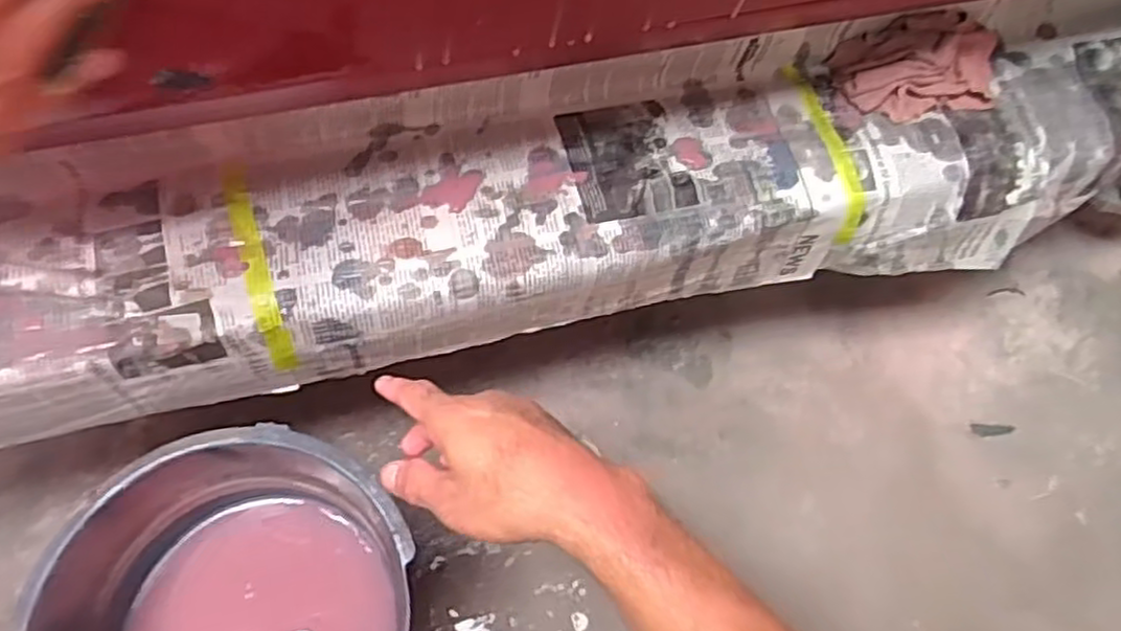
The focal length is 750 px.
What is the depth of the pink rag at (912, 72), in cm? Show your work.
Edges: (828, 71), (1000, 42)
True size ≈ 15.9 cm
Size in pixels = √((1000 - 828)² + (71 - 42)²) = 174 px
Depth = focal length × true size / size in pixels = 750 × 15.9 / 174 = 68.5 cm
